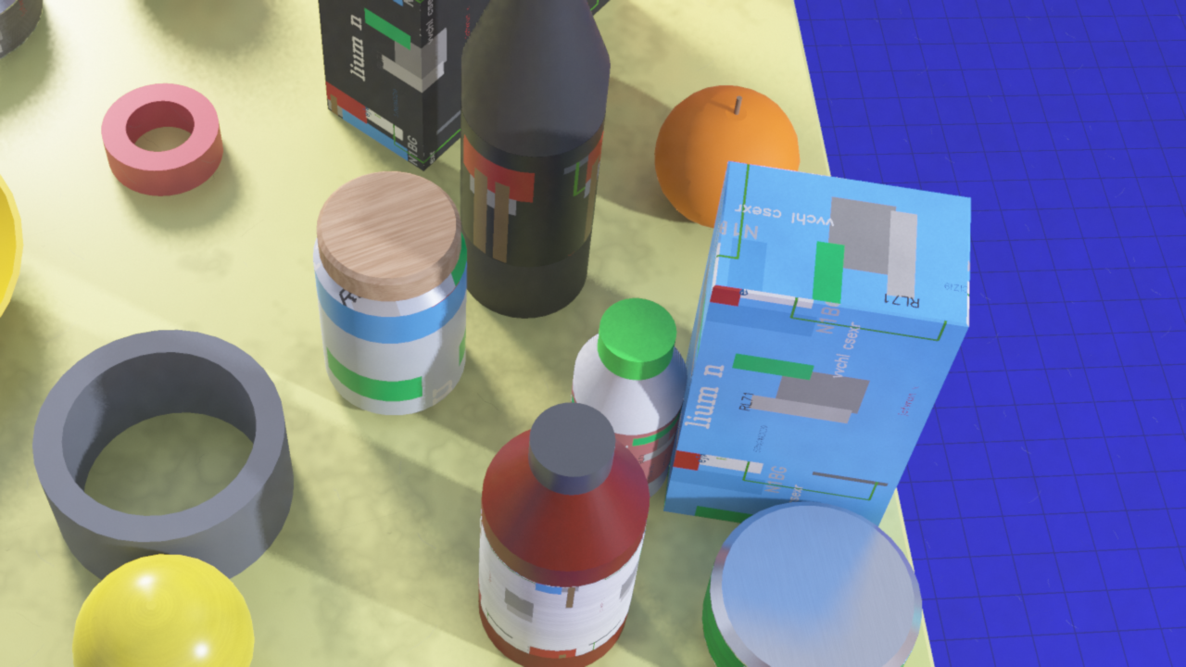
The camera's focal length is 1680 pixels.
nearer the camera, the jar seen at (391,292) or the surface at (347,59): the jar seen at (391,292)
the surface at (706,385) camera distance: 63.7 cm
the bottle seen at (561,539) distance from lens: 59.6 cm
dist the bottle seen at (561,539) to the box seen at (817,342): 11.6 cm
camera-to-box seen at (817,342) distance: 60.3 cm
